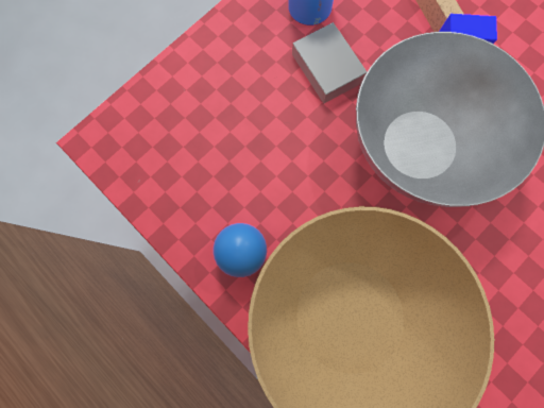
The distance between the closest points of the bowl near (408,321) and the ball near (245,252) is 0.019 m.
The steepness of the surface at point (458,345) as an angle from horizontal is 71°.
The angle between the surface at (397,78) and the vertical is 34°.
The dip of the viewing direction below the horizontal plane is 78°.
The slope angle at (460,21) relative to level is 0°.
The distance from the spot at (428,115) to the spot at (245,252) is 0.323 m.
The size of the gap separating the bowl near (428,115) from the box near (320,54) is 0.037 m.
